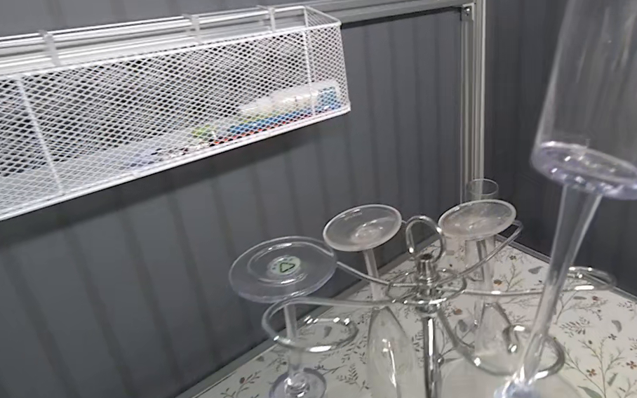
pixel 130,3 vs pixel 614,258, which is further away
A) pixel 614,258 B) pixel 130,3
A
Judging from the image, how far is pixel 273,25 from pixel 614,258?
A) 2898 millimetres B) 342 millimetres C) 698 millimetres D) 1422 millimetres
C
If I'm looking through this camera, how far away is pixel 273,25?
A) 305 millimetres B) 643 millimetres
B
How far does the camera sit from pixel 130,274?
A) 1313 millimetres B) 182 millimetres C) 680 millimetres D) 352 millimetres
C
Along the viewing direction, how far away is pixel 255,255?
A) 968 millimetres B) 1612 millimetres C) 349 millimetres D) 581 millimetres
C
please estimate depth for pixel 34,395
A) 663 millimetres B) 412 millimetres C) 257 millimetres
A
